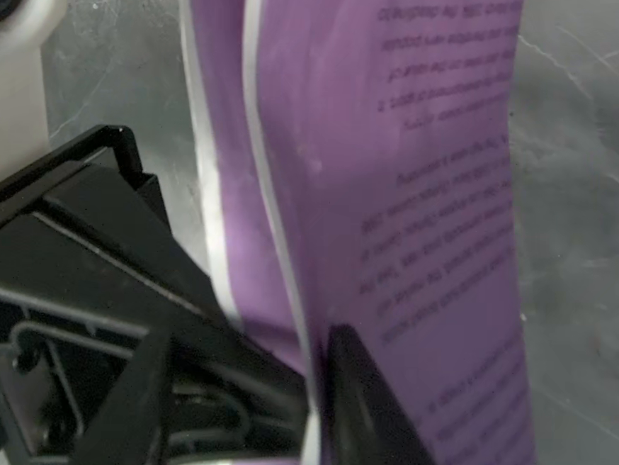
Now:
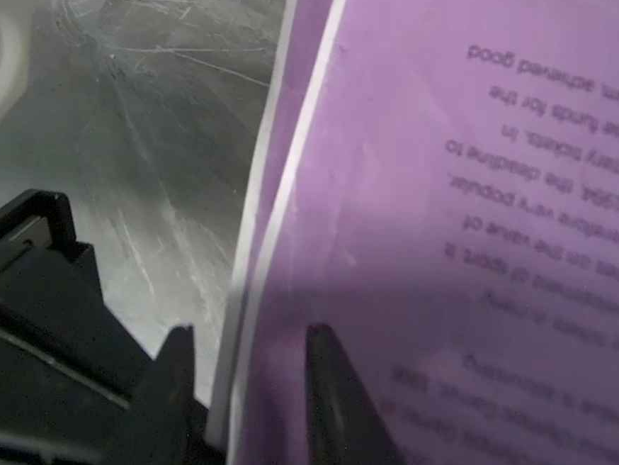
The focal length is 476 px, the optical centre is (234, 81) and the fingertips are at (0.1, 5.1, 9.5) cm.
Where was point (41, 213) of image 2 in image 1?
[108, 143]
